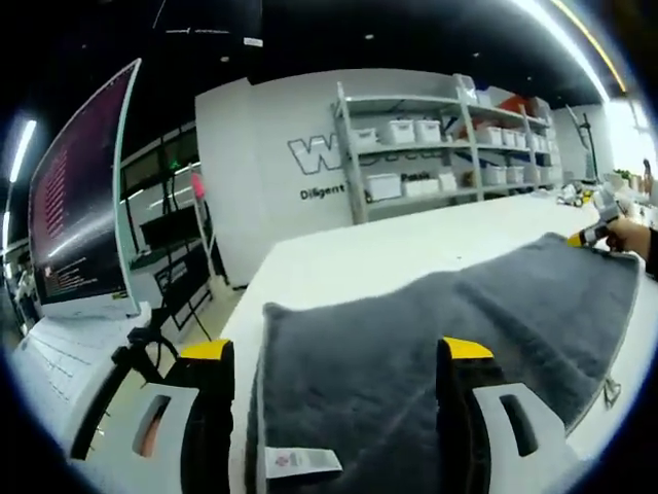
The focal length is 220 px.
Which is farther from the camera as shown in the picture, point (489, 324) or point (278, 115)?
point (278, 115)

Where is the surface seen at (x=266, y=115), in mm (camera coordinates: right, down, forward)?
(-807, -1590, 2234)

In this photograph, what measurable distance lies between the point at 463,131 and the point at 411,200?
5.212 ft

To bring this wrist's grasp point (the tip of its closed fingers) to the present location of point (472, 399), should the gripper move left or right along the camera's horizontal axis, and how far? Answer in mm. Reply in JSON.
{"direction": "right", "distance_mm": 55}

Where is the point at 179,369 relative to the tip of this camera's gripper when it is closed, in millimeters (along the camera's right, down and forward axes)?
(-66, 5, -57)

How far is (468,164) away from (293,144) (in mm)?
2505

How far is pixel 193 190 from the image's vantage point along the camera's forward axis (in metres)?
1.98

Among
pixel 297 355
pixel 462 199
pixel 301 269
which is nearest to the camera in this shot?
pixel 297 355

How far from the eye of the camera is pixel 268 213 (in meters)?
2.46

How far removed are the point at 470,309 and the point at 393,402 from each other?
0.17 metres

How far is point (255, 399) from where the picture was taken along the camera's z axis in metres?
0.17

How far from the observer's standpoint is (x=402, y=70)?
228.7 cm

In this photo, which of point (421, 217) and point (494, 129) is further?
point (494, 129)

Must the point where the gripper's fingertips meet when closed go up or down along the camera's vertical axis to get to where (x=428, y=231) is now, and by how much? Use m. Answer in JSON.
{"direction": "up", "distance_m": 0.100}

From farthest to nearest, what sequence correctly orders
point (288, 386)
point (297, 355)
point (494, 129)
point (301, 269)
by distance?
1. point (494, 129)
2. point (301, 269)
3. point (297, 355)
4. point (288, 386)

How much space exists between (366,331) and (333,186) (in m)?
2.43

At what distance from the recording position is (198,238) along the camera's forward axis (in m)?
2.16

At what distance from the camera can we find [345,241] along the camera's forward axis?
739mm

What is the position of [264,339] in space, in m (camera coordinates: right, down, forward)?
(-0.093, 0.126, 0.268)

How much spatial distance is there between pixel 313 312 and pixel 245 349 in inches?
4.79

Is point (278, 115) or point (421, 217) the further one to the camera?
point (278, 115)

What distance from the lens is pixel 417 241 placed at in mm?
581

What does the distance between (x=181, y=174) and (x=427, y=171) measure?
3.53 metres

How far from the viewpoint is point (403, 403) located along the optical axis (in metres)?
0.15

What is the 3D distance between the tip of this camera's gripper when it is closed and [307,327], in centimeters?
18.1

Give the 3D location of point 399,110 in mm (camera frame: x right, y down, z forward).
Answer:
(827, -1689, 2252)

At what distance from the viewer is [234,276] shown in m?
2.39
